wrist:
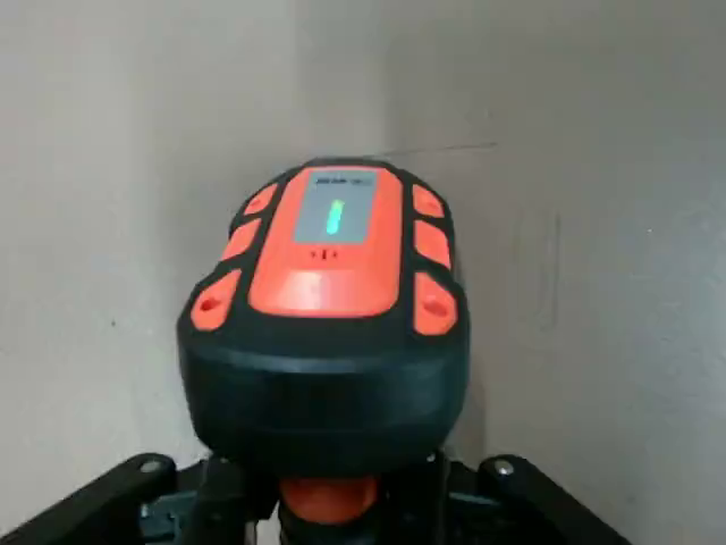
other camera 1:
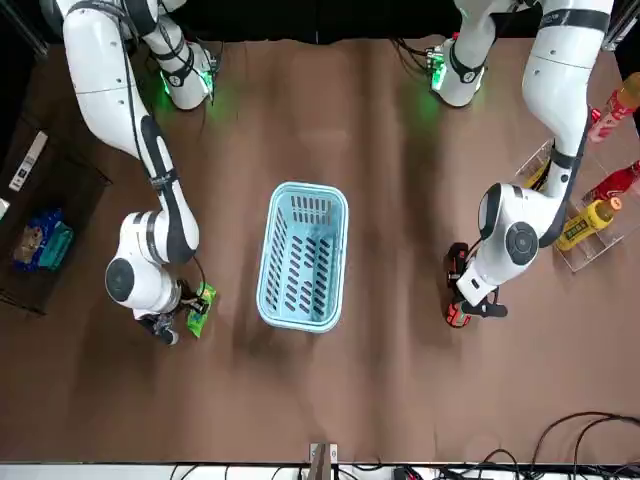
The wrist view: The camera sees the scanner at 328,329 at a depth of 7.6 cm.
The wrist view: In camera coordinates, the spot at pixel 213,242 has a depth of 17.4 cm.
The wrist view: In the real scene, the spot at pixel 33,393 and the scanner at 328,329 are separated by 18.1 cm, point to point.
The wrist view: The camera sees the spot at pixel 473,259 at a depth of 17.4 cm.
